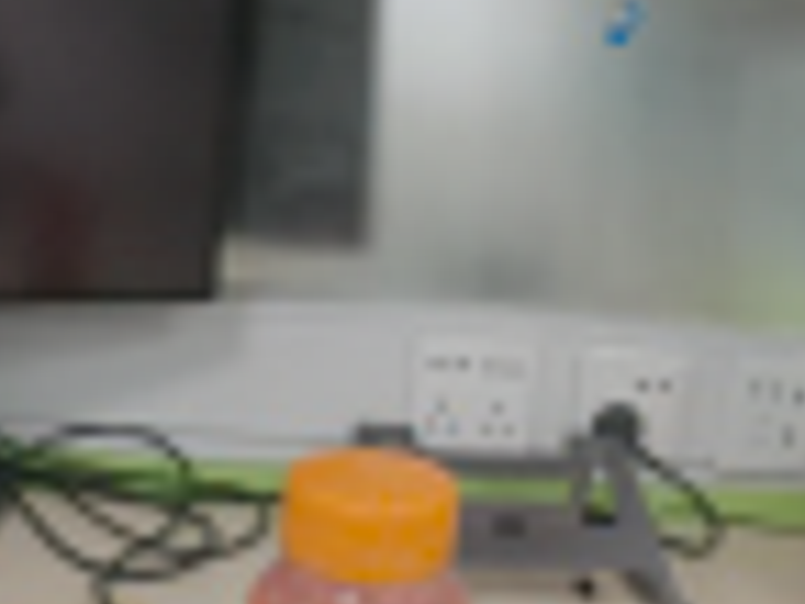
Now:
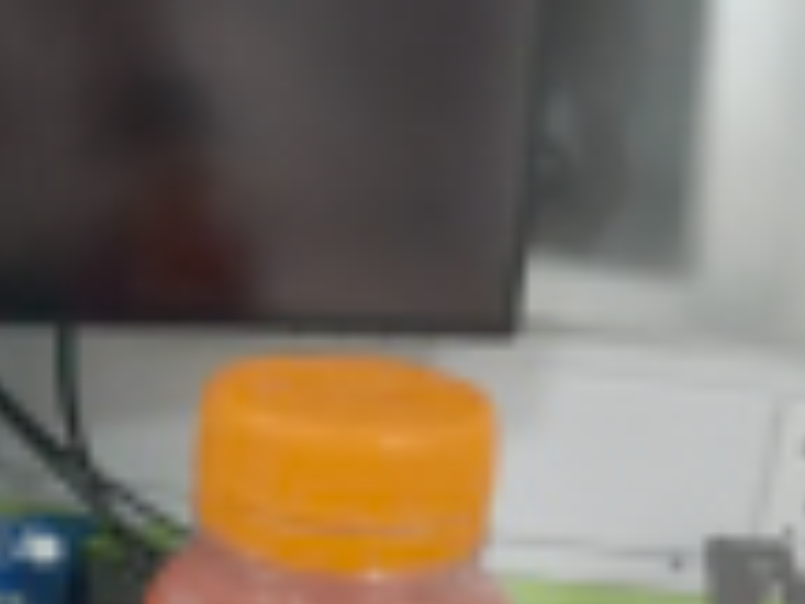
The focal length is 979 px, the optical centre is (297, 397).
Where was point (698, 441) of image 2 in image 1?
[362, 358]
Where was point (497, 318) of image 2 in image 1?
[205, 282]
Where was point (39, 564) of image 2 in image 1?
out of view
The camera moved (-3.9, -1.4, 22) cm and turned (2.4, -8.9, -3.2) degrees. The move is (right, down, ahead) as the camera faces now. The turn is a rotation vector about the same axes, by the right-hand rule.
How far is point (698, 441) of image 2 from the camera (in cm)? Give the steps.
In image 1: (362, 358)
Lens distortion: too large to triangulate
Estimated depth ≈ 42.8 cm
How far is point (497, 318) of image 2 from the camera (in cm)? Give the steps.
In image 1: (205, 282)
Lens distortion: small
With the camera's turn undone = (205, 282) rotated by (-2.4, 8.9, 3.2) degrees = (363, 323)
Shift in x = 363 - 497 = -134 px
Pixels from centre = 363 - 297 = 66 px
Depth = (focal length · move right - pixels from centre · move ahead) / shift = (979 · (-3.9) - 66 · 22) / (-134) = (-3818.1 - 1452) / (-134) = -5270.1 / (-134) = 39.3 cm
